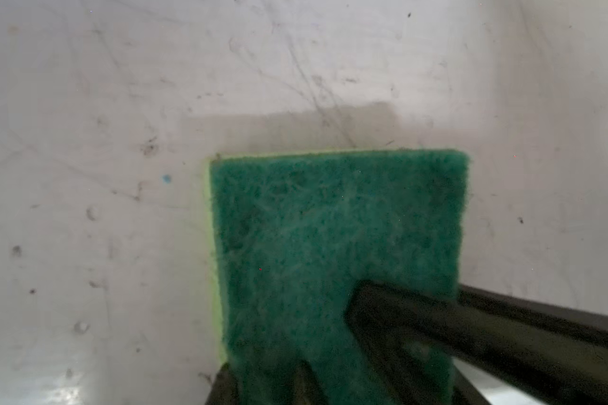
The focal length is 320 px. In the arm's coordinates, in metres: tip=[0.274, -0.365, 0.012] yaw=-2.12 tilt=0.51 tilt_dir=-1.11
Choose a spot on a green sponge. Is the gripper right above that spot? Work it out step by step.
Green sponge: at (323, 221)
Where the gripper would land: (260, 378)
Error right in the picture ~ 0.014 m
Error up in the picture ~ 0.045 m
Picture right, in the arm's axes = (cos(yaw), sin(yaw)) = (cos(-2.12), sin(-2.12)) = (-0.522, -0.853)
Picture up, in the arm's axes = (-sin(yaw), cos(yaw)) = (0.853, -0.522)
Move = error right * picture right + error up * picture up = 0.014 * (-0.522, -0.853) + 0.045 * (0.853, -0.522) = (0.031, -0.035) m
Goal = tip + move = (0.274, -0.365) + (0.031, -0.035) = (0.305, -0.400) m
Distance to move = sqrt(0.031**2 + (-0.035)**2) = 0.047 m
Lined up (within 0.02 m)? 0.047 >= 0.02, so no
